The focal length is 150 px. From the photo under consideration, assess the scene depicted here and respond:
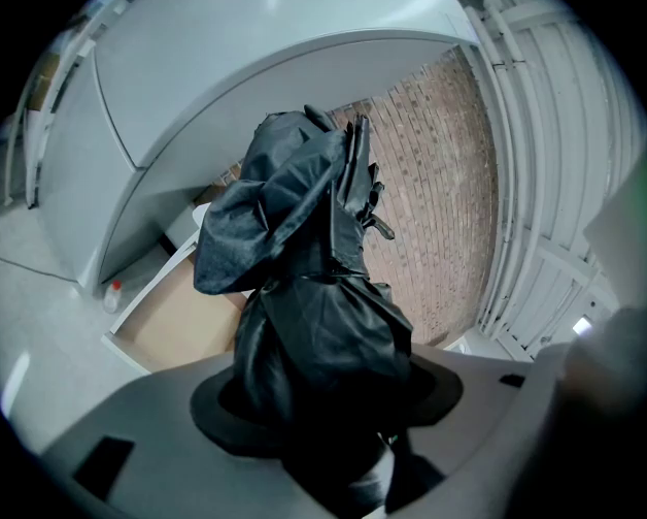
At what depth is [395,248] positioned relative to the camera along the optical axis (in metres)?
1.048

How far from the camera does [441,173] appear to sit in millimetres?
826

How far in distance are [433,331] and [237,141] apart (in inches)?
104.06

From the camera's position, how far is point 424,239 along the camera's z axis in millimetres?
1049

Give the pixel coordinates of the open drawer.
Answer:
(174,319)

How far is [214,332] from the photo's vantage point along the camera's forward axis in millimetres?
402

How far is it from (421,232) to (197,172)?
1.312 m

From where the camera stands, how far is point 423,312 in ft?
4.859

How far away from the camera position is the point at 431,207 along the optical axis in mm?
935

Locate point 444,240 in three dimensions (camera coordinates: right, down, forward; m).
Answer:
(0.992, -0.154, 1.083)

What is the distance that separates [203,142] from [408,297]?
5.377 ft

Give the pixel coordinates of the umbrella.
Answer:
(302,263)

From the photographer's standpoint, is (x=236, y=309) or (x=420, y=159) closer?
(x=236, y=309)

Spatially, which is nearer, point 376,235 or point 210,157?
point 210,157

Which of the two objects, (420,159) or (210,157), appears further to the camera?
(420,159)

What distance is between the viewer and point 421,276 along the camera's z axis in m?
1.218

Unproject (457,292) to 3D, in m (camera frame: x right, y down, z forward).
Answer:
(1.558, 0.381, 1.451)

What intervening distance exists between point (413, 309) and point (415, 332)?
0.525m

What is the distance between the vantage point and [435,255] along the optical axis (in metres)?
1.135
